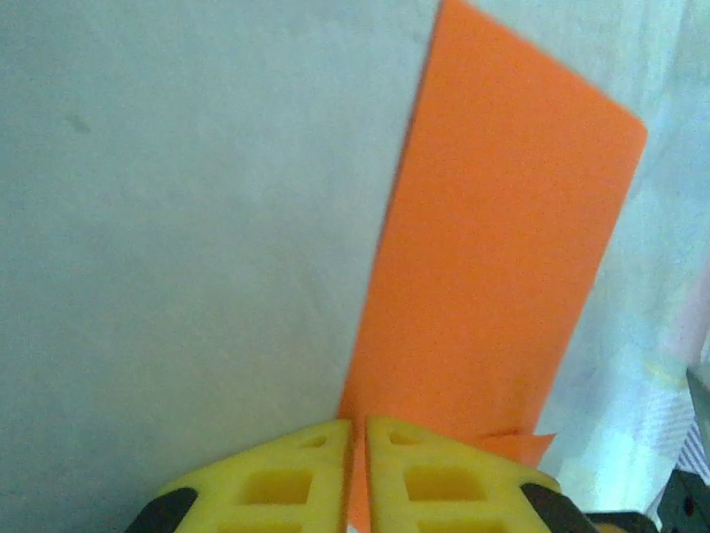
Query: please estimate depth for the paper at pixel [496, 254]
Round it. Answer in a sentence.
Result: From the lens, the paper at pixel [496, 254] is about 11 centimeters away.
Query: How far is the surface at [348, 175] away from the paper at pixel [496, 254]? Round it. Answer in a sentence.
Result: The distance from the surface at [348, 175] to the paper at pixel [496, 254] is 5 centimeters.
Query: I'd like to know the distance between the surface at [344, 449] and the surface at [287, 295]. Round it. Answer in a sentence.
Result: The actual distance between the surface at [344, 449] and the surface at [287, 295] is close to 3 centimeters.
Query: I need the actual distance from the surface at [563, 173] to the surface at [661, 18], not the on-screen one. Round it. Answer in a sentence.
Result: The vector from the surface at [563, 173] to the surface at [661, 18] has a length of 7 centimeters.
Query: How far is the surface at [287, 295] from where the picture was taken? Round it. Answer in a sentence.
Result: Relative to the camera, the surface at [287, 295] sits at a depth of 7 centimeters.
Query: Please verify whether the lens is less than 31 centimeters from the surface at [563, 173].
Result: yes
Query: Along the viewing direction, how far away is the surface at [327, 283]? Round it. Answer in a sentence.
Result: From the lens, the surface at [327, 283] is about 8 centimeters away.
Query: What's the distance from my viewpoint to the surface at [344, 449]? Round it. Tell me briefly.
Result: The surface at [344, 449] is at a depth of 7 centimeters.
